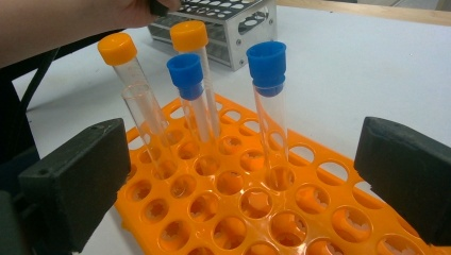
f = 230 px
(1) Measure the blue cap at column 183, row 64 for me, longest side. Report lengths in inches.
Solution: Approx. 0.9 in
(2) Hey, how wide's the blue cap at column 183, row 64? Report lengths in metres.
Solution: Approx. 0.015 m
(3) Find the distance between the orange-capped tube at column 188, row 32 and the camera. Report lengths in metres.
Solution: Approx. 0.127 m
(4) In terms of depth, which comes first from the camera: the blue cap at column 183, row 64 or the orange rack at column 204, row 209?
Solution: The blue cap
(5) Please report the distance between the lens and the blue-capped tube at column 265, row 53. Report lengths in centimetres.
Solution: Approx. 9.9 cm
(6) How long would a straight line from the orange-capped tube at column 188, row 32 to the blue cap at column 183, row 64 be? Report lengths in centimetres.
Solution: Approx. 2.5 cm
